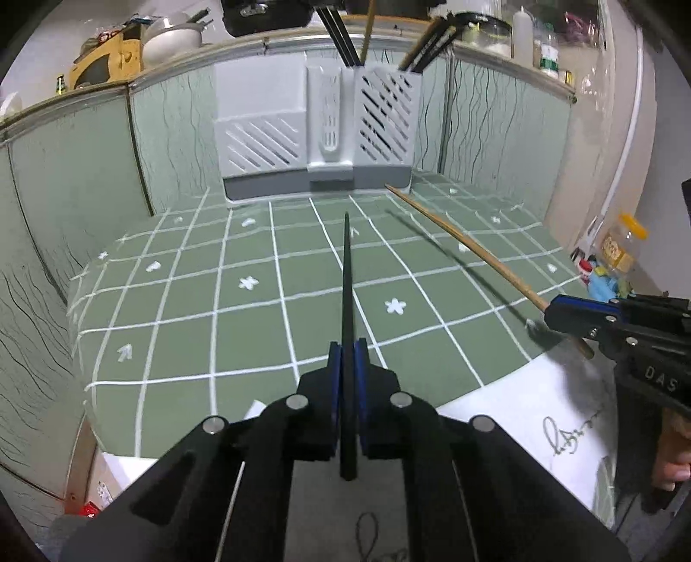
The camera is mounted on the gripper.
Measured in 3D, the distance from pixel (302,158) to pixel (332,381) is 26.4cm.
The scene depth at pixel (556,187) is 62.4cm.
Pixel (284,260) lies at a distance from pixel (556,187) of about 90.3cm.
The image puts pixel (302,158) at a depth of 27.7cm.
